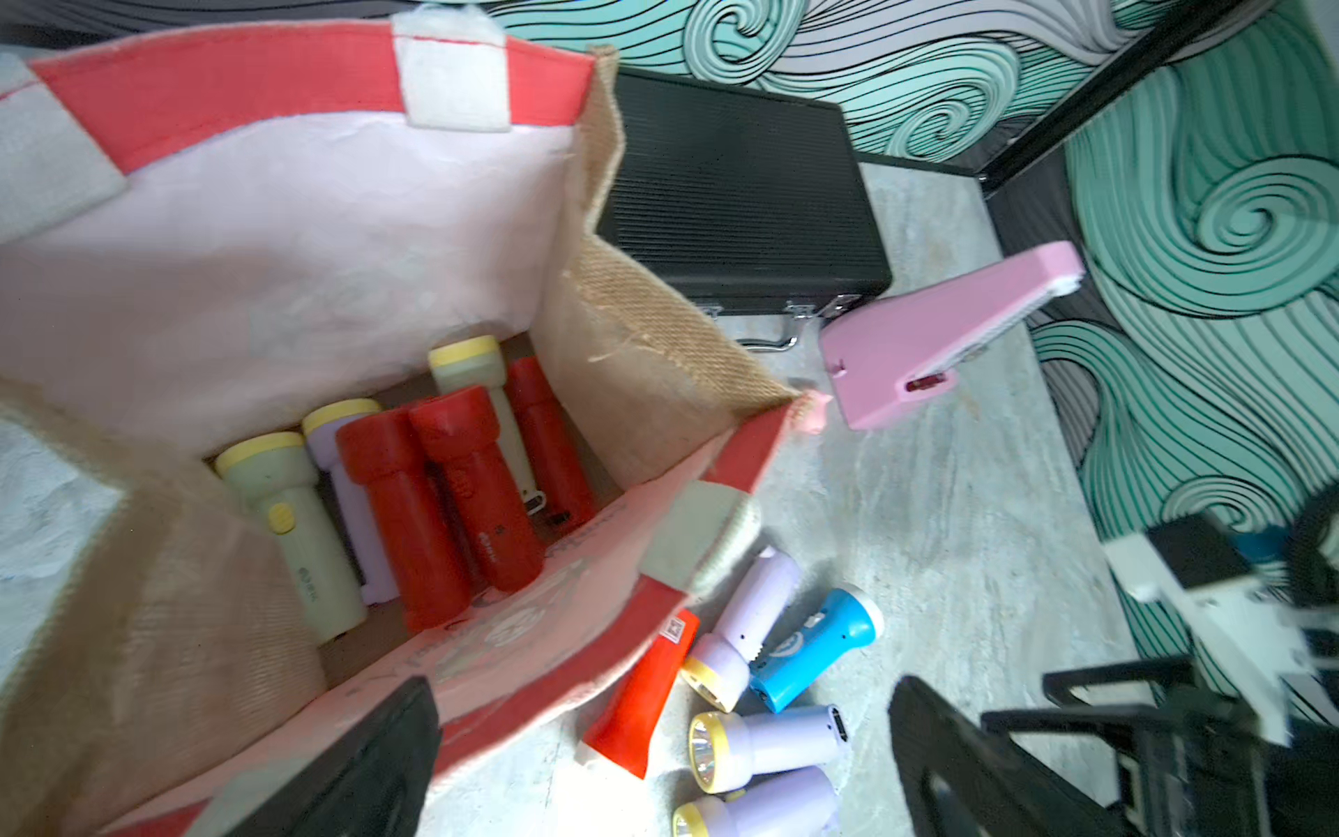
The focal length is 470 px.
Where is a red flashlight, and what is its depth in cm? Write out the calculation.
Position in the image: (379, 443)
Edge pixels: (367, 416), (447, 620)
Apparent size = sqrt((447 - 367)^2 + (620 - 416)^2) = 219 px
Physical size ≈ 11.9 cm
Depth = focal length * physical size / apparent size = 470 * 11.9 / 219 = 25.5 cm
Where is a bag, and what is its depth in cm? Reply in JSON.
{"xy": [290, 201], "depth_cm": 19.3}
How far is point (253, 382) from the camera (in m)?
0.26
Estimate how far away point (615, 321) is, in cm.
19.4
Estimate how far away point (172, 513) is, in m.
0.14
